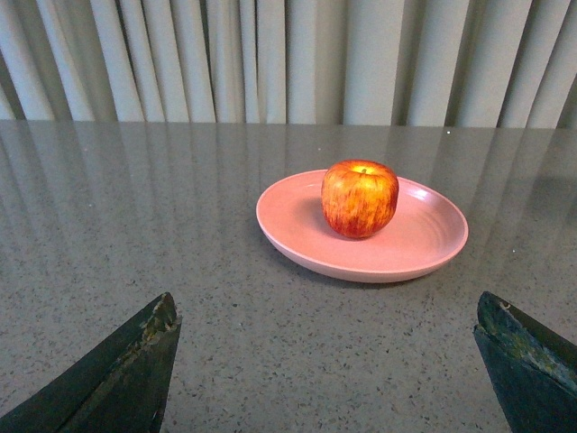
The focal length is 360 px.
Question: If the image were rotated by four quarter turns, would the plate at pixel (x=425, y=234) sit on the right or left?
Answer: right

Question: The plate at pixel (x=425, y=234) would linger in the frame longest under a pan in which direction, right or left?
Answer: right

